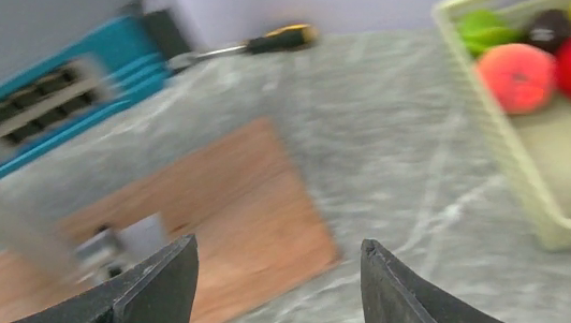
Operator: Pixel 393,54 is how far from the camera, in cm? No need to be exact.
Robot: 61 centimetres.
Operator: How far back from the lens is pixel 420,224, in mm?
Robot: 482 millimetres.
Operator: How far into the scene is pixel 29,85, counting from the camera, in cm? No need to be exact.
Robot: 22 centimetres.
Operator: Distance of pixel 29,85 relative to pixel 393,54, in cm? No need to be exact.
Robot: 48 centimetres.
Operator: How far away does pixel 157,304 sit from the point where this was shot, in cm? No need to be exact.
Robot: 11 centimetres.
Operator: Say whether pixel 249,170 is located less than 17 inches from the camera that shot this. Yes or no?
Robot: No.
